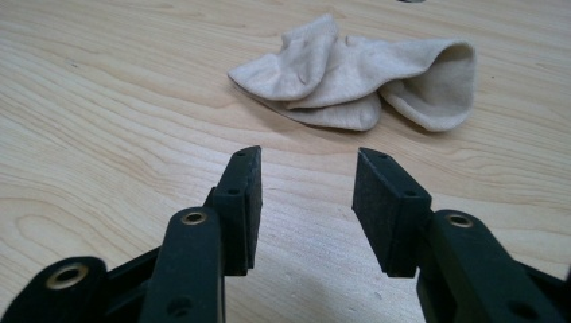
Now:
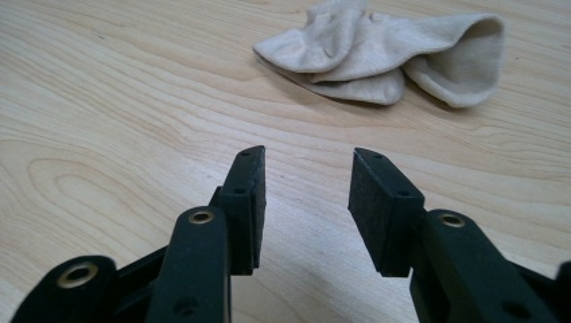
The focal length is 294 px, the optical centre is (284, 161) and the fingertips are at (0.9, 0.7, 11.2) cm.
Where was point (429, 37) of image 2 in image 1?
[402, 61]
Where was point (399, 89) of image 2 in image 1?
[375, 114]
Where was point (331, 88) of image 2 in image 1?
[307, 114]
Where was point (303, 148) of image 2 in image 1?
[277, 179]
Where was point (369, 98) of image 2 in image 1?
[345, 125]
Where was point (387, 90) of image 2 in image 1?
[362, 116]
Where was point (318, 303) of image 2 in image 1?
out of view
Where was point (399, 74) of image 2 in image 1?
[374, 98]
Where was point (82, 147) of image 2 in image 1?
[47, 184]
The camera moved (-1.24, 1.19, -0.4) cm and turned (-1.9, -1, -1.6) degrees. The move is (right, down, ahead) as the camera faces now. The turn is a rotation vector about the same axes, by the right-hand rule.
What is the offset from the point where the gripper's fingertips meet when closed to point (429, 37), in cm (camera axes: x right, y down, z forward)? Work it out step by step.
Same point in image 1: (402, 61)
Lens distortion: small
Without the rotation = (402, 61) rotated by (1.9, 1, 1.6) degrees = (412, 53)
Shift in x = 412 − 429 = -17 px
Pixels from centre = 412 − 284 = 128 px
Depth = (focal length × move right − pixels from centre × move ahead) / shift = (294 × (-1.24) − 128 × (-0.4)) / (-17) = (-364.56 − (-51.2)) / (-17) = -313.36 / (-17) = 18.4 cm
Right of the camera = (x − centre x) × depth / focal length = (429 − 284) × 18.4 / 294 = 9.1 cm
Down from the camera = (y − centre y) × depth / focal length = (37 − 161) × 18.4 / 294 = -7.8 cm
From the fingertips = (right, down, depth) − fingertips = (9.1, -7.8, 18.4) − (0.9, 0.7, 11.2) = (8.2, -8.5, 7.2) cm
Between the fingers? no
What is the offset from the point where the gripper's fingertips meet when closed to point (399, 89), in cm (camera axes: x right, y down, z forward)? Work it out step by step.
Same point in image 1: (375, 114)
Lens distortion: small
Without the rotation = (375, 114) rotated by (1.9, 1, 1.6) degrees = (383, 106)
Shift in y = 106 − 89 = 17 px
Pixels from centre = 106 − 161 = -55 px
Depth = (focal length × move down − pixels from centre × move ahead) / shift = (294 × 1.19 − (-55) × (-0.4)) / 17 = (349.86 − 22) / 17 = 327.86 / 17 = 19.3 cm
Right of the camera = (x − centre x) × depth / focal length = (399 − 284) × 19.3 / 294 = 7.5 cm
Down from the camera = (y − centre y) × depth / focal length = (89 − 161) × 19.3 / 294 = -4.7 cm
From the fingertips = (right, down, depth) − fingertips = (7.5, -4.7, 19.3) − (0.9, 0.7, 11.2) = (6.6, -5.4, 8.1) cm
Between the fingers? no
